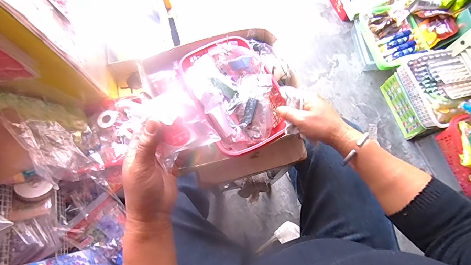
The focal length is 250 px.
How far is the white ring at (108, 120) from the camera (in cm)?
70.7
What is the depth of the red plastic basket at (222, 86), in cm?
44.5
